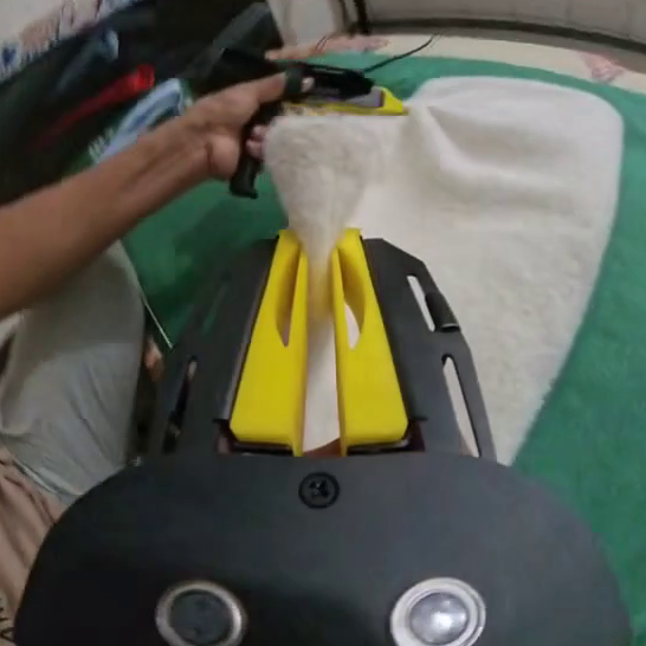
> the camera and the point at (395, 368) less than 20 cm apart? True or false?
true
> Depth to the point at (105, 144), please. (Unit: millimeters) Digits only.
614
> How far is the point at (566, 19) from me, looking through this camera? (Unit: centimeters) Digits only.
72.0
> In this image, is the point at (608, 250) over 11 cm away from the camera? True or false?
true
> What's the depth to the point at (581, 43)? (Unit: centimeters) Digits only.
75.6
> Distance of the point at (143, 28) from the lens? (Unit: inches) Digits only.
19.7
